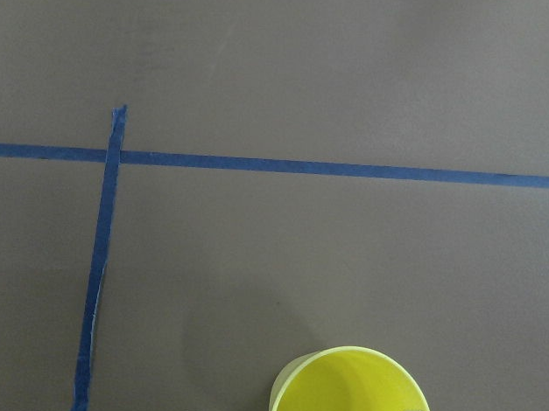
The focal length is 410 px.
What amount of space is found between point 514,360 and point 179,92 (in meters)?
0.310

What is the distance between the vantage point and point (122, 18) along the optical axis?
318mm

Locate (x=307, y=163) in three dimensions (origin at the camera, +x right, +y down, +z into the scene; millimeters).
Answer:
(25, -31, 304)

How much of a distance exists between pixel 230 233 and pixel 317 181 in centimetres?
7.5

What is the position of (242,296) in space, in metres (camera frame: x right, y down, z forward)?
(-0.021, 0.061, 0.273)

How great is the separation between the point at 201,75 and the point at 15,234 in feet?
0.564

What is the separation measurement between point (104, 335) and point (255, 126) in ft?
0.581

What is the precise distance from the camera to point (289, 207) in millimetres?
294

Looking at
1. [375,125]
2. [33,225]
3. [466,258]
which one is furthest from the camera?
[375,125]

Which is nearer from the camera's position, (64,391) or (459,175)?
(64,391)

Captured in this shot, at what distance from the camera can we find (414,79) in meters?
0.338

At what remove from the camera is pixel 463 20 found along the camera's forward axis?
362 mm

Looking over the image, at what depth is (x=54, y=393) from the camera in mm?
243

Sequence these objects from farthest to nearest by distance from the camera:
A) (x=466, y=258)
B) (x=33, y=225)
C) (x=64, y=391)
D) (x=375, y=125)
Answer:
(x=375, y=125) > (x=466, y=258) > (x=33, y=225) > (x=64, y=391)

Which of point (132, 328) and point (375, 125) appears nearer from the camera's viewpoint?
point (132, 328)

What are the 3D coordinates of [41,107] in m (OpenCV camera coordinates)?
(-0.167, -0.071, 0.290)

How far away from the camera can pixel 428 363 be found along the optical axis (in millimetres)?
277

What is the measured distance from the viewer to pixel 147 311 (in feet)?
0.862

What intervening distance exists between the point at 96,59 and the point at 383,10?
0.789 feet

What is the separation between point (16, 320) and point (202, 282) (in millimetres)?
117

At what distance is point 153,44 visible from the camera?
1.036 ft

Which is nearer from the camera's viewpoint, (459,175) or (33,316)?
(33,316)

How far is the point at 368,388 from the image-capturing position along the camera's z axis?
0.253 metres
